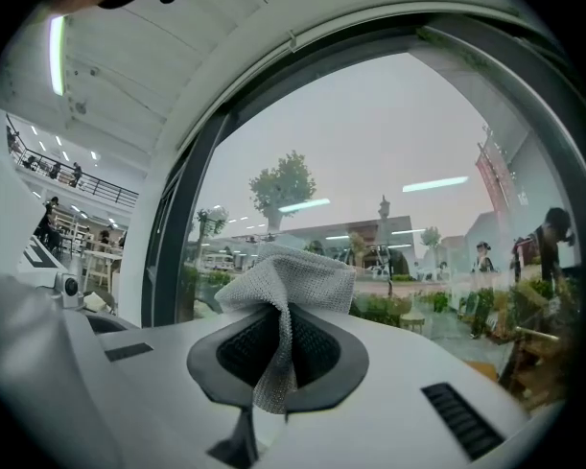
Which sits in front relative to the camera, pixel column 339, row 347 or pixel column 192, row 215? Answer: Looks like pixel column 339, row 347.
